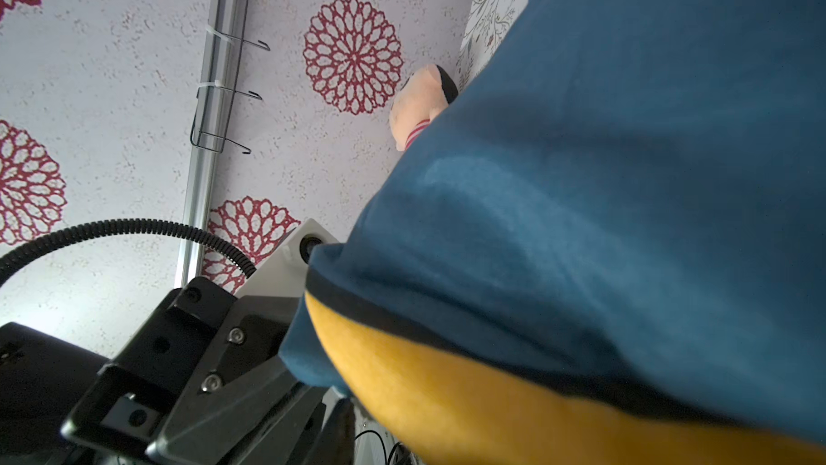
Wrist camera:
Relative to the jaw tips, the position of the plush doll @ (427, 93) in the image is higher.
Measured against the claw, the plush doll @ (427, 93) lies right.
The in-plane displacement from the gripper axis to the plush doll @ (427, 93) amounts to 4.6 cm right and 7.5 cm up.
